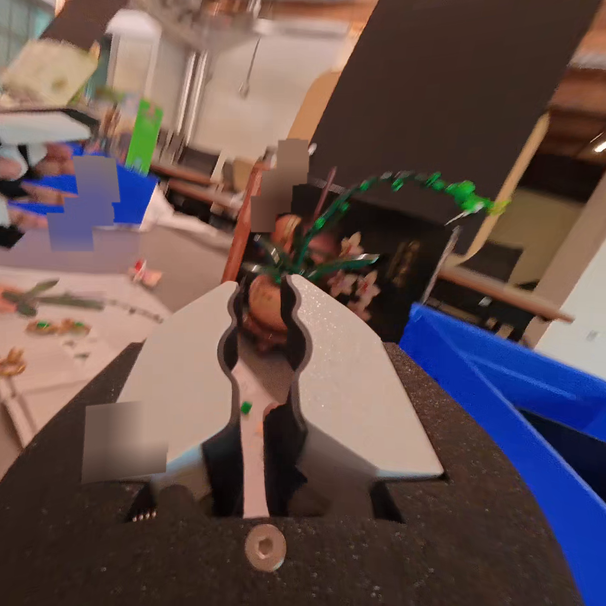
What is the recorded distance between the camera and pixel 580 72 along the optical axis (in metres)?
4.83

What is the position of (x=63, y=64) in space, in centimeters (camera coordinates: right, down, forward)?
(-68.6, -67.4, 92.6)

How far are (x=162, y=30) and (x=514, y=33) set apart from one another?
612.9cm

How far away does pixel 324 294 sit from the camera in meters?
0.12

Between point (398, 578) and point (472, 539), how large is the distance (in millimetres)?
16

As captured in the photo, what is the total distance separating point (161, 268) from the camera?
1.671ft

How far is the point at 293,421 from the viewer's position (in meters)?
0.07

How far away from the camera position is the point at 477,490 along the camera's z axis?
6.3 centimetres

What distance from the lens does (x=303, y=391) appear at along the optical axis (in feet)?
0.26

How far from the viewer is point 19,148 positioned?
22.8cm

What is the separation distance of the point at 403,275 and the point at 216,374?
0.34 m

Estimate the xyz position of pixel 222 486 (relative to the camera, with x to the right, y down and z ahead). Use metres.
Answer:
(-0.047, 0.106, 0.190)

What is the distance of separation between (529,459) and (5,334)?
0.34m

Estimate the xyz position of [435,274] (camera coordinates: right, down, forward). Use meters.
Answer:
(0.139, -0.029, 0.388)

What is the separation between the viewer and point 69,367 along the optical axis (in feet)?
0.77

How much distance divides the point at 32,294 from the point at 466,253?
19.73 inches

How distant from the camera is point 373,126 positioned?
53.0cm
